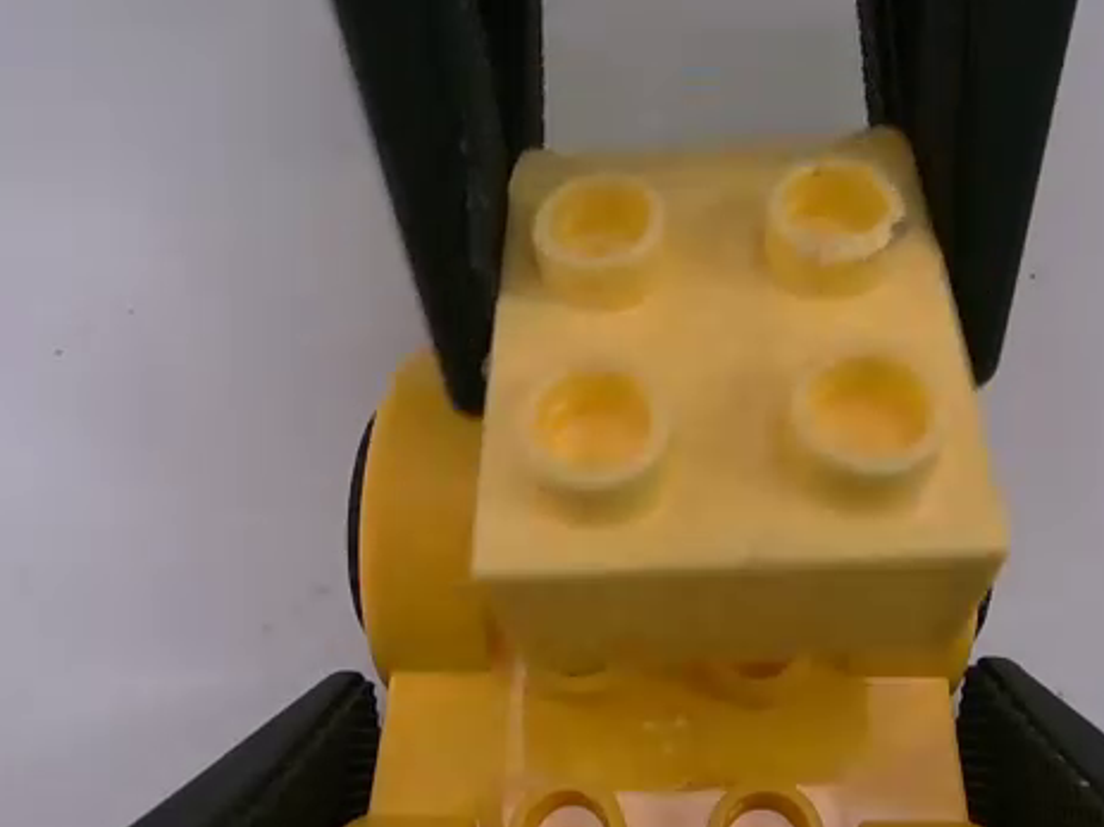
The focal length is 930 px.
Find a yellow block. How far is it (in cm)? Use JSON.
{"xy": [735, 461], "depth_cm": 5.9}
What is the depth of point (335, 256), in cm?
13.8
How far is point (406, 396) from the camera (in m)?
0.09
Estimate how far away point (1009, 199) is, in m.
0.07
